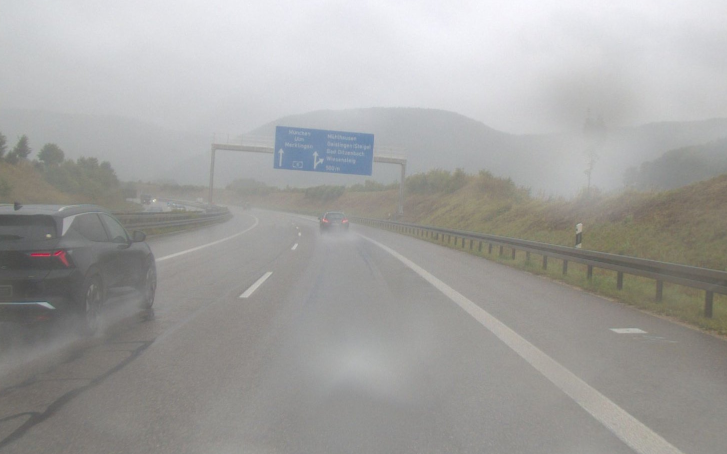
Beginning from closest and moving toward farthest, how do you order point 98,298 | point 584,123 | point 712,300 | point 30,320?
point 30,320 → point 98,298 → point 712,300 → point 584,123

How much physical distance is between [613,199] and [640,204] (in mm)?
4367

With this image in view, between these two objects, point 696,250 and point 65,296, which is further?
point 696,250

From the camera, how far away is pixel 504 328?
34.8ft

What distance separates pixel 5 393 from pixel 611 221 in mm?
25508

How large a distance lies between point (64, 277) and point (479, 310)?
6360 mm

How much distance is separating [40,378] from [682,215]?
21.6m

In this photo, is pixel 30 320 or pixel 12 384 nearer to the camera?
pixel 12 384

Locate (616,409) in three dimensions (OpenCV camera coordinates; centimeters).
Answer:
(197, 136, 627)

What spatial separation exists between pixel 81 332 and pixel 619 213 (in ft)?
81.4

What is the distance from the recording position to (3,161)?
7.86m

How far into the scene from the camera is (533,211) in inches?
1770

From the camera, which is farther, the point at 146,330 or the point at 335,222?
the point at 335,222

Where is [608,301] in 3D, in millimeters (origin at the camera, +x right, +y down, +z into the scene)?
(4145, 1197, 13578)

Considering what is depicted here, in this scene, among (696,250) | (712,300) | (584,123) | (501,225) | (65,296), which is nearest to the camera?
(65,296)

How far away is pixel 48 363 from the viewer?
311 inches

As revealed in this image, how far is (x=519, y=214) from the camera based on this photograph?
46.7 m

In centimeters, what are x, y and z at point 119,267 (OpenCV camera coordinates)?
(-319, 51, 1070)

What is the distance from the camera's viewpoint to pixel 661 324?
1097cm

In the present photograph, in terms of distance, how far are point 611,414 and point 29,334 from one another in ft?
17.4

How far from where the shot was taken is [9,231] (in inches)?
310

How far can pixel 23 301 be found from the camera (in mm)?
7417

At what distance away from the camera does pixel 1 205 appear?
310 inches
